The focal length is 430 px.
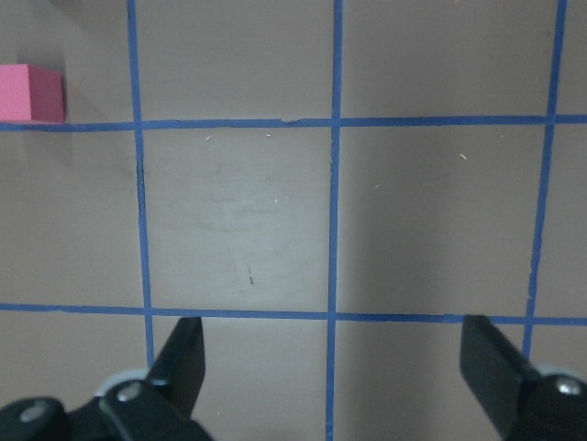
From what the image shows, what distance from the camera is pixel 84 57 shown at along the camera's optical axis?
0.51m

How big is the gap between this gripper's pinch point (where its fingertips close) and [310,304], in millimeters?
390

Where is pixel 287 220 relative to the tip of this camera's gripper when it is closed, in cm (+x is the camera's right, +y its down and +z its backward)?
(-2.8, -3.7, -36.7)

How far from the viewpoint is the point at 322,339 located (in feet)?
1.80

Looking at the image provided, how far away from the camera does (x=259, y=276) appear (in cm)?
54.2

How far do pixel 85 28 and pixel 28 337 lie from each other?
1.356ft

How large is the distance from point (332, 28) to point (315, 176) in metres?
0.17

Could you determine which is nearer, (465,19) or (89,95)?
(465,19)

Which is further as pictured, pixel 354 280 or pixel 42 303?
pixel 42 303

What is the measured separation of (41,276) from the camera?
0.57m

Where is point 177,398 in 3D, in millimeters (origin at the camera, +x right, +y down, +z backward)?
(-33, 47, -114)

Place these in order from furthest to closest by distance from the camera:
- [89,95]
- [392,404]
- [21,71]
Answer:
[392,404] → [89,95] → [21,71]

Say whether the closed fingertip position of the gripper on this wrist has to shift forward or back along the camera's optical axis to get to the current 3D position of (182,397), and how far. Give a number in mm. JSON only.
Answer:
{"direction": "back", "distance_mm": 41}

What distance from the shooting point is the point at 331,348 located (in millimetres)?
550

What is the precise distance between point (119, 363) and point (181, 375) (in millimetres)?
531

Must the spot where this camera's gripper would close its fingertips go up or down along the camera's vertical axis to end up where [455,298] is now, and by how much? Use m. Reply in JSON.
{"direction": "down", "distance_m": 0.058}

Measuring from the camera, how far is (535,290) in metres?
0.52

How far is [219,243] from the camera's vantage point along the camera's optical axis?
539 mm

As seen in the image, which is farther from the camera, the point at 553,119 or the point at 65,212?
the point at 65,212

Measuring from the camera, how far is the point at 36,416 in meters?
0.09

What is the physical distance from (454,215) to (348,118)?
16.9 centimetres

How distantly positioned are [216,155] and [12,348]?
1.306 ft

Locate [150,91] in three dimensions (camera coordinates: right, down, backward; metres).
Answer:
(-0.180, -0.153, -0.513)

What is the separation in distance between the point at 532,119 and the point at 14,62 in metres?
0.62

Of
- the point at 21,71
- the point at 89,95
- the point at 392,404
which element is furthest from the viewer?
the point at 392,404

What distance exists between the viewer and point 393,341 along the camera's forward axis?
1.776ft

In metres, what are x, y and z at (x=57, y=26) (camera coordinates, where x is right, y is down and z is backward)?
(-0.291, -0.230, -0.509)
